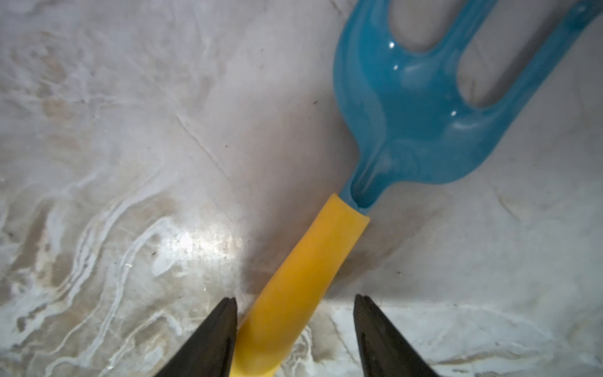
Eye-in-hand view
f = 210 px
The fingertips will meet the yellow handle @ [303, 271] after a gripper-frame move of 0.2 cm to the right, 1.9 cm up and 0.1 cm forward.
